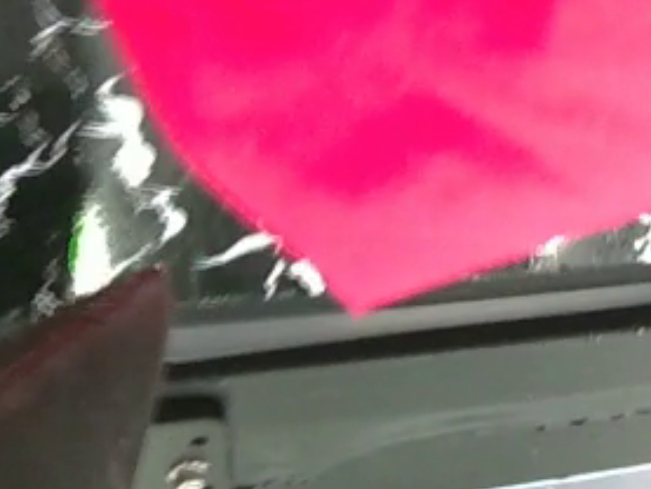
the spot at pixel (461, 179) camera depth: 203 millimetres
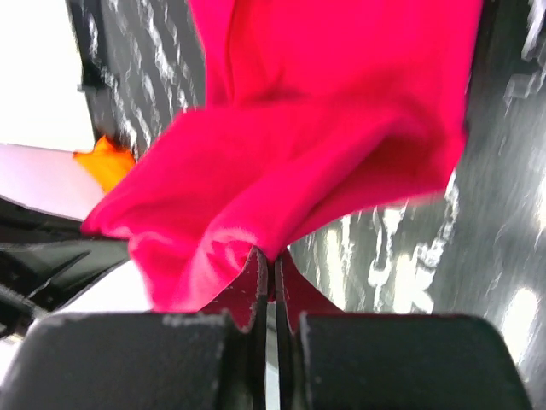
the spot at pixel (347, 120) camera depth: 221 millimetres
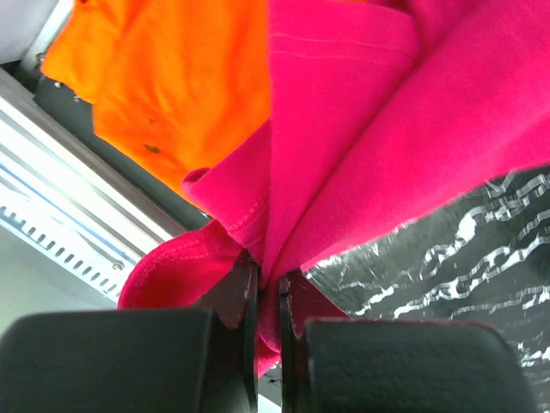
the spot at pixel (247, 20) camera depth: 206 millimetres
